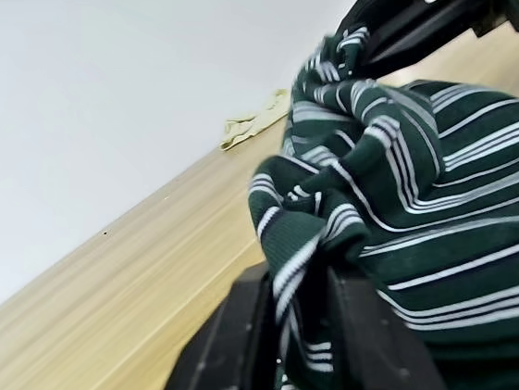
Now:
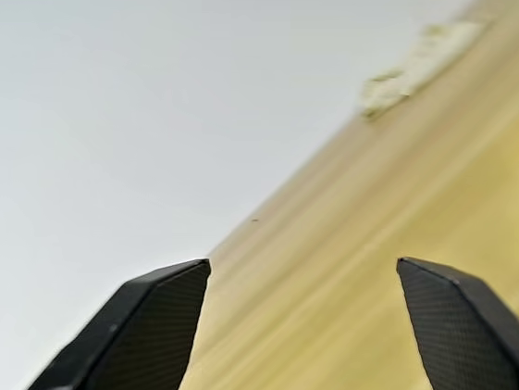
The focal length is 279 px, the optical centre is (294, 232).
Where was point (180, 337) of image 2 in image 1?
on the gripper
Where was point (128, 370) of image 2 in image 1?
on the gripper
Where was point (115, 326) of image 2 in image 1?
on the gripper
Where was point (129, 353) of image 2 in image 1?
on the gripper
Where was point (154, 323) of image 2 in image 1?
on the gripper
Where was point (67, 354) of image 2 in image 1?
on the gripper
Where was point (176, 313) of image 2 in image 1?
on the gripper
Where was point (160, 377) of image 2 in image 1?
on the gripper
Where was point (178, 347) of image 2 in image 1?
on the gripper
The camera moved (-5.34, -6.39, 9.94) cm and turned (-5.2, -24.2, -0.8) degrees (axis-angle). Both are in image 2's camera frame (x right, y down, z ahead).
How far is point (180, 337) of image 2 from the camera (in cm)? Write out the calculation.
Same point in image 1: it moves with the camera, so can't triangulate
Estimated depth ≈ 7.9 cm
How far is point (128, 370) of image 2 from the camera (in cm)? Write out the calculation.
Same point in image 1: it moves with the camera, so can't triangulate
Estimated depth ≈ 5.7 cm
